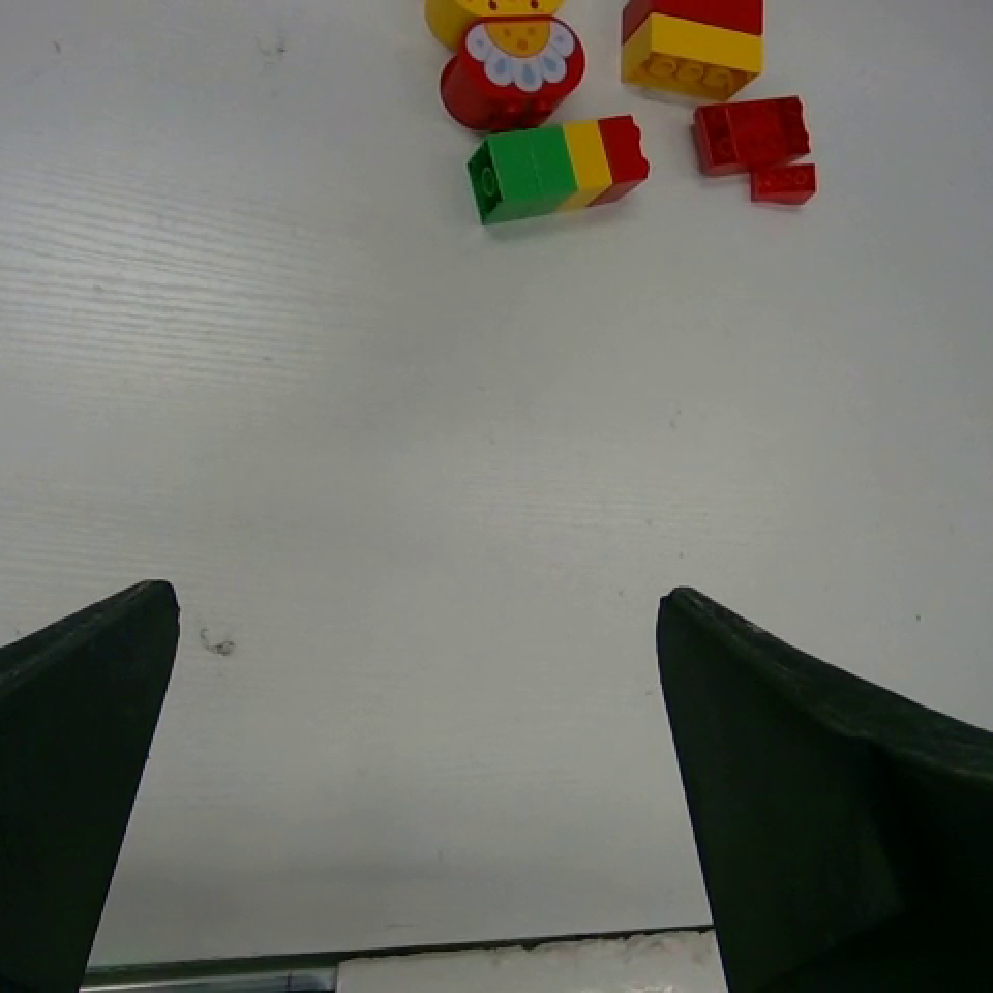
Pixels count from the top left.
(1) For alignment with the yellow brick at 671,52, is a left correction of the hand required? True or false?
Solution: false
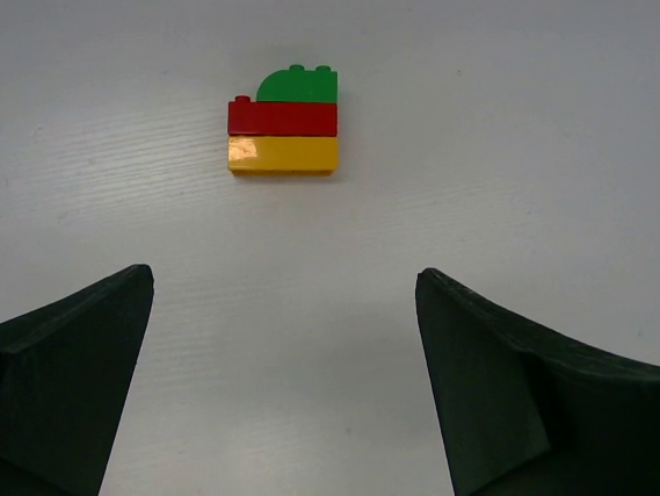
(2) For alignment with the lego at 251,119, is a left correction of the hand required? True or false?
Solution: true
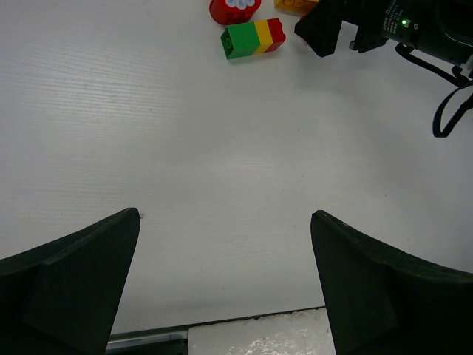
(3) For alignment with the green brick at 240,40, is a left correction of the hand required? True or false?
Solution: false
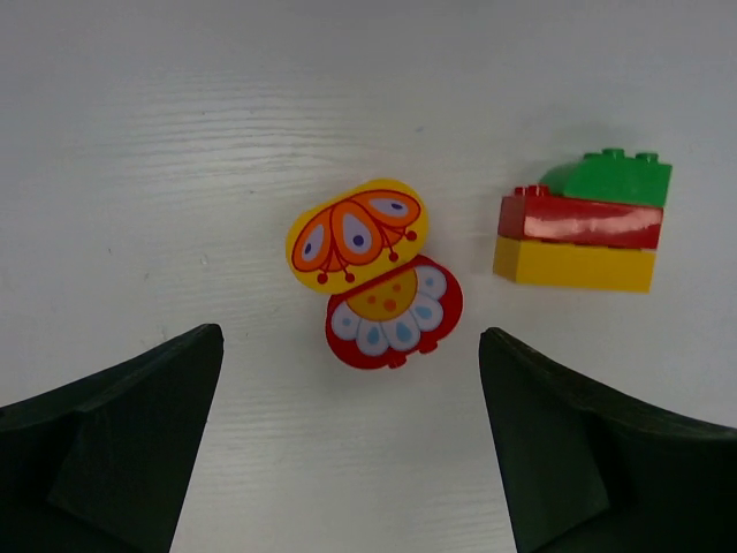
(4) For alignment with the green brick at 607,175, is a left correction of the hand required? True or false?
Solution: false
